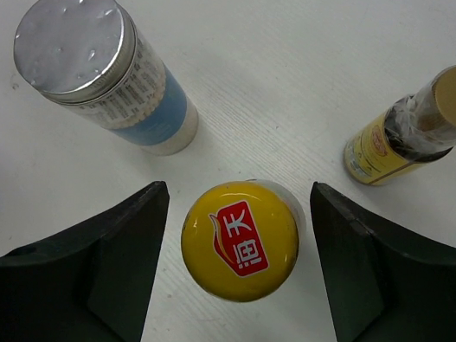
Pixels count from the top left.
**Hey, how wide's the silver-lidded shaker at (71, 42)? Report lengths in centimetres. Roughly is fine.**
5 cm

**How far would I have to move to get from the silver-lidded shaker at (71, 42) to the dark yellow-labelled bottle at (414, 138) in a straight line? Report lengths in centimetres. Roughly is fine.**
17 cm

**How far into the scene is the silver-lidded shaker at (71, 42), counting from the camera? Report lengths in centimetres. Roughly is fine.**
16 cm

